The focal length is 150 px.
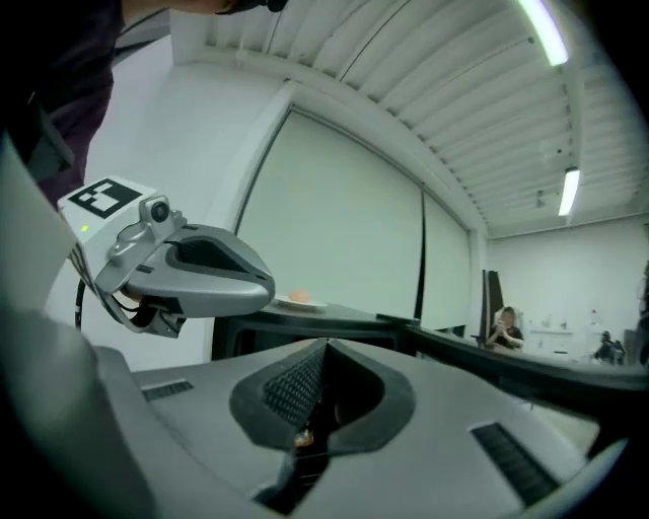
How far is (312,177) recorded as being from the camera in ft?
3.519

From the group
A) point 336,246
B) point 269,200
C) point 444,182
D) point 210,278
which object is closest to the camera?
point 210,278

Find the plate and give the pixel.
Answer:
[313,304]

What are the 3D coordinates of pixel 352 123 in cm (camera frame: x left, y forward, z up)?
(-25.1, 122.4, 140.6)

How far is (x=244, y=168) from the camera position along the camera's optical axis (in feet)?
2.186

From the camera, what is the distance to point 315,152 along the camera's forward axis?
43.91 inches

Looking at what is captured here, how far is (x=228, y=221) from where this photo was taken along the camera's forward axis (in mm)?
675

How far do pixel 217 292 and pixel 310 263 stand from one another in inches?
35.65

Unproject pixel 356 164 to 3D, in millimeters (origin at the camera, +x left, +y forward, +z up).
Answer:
(-274, 1298, 925)

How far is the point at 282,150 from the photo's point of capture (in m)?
0.986

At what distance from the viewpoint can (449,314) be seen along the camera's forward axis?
1.850m

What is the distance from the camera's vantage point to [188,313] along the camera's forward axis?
0.075 meters

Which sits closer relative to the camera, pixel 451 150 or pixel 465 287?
pixel 451 150

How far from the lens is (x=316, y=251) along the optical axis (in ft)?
3.344

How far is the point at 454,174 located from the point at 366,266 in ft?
7.189

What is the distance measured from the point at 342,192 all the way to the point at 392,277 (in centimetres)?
87.2

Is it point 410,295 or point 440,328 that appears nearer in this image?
point 410,295

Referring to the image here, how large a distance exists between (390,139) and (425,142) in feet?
1.969
